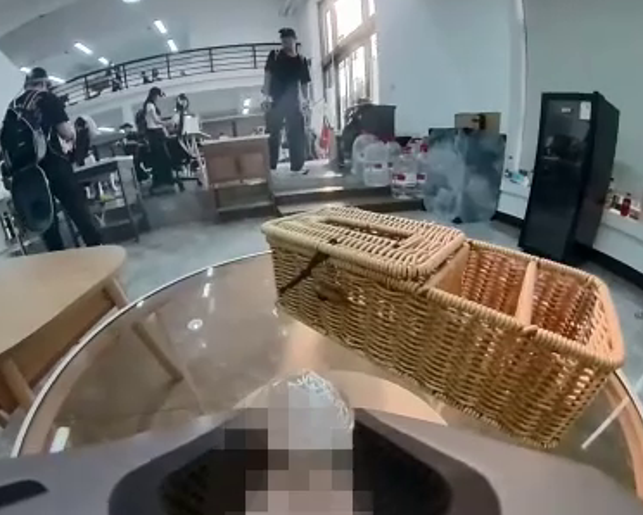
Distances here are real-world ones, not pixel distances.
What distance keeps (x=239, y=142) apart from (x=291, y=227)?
8.021ft

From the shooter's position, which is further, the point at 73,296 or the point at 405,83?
the point at 405,83

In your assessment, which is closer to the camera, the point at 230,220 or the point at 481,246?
the point at 481,246

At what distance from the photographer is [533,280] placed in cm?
19.7

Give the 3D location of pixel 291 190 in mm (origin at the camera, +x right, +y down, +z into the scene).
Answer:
(-318, -716, 2777)

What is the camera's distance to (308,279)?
0.258 m

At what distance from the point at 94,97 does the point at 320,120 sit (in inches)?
243.93

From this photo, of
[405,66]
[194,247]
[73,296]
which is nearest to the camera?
[73,296]

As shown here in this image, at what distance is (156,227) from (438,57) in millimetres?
3906

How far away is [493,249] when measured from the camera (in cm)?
24.9

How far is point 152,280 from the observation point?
4.865 feet

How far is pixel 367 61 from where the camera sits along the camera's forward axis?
15.229 feet

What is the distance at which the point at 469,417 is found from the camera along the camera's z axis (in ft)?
0.603

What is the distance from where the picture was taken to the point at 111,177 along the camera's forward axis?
2.000 metres

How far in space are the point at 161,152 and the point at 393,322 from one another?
3719 millimetres

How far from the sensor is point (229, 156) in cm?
238.0

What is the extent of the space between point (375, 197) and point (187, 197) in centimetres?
205.7

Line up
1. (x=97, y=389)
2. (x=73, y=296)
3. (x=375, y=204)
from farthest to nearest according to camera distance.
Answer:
(x=375, y=204) → (x=73, y=296) → (x=97, y=389)

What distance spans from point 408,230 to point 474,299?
0.111 m

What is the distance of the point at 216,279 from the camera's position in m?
0.432

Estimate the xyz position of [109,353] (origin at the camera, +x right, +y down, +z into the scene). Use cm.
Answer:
(-27.8, 12.0, 26.8)

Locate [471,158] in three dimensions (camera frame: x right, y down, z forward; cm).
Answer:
(132.1, -90.2, 213.4)
